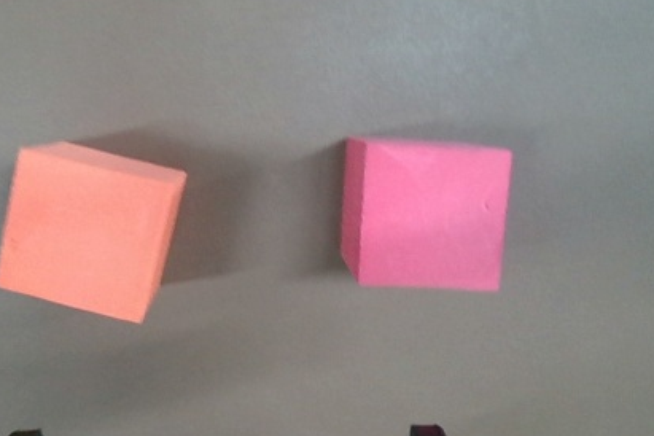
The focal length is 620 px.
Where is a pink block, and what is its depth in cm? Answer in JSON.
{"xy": [422, 202], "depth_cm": 24.9}
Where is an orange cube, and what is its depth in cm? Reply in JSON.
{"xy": [91, 212], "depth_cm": 24.6}
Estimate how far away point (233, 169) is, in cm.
30.4
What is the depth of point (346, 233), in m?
0.292
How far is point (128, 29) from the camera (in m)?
0.293
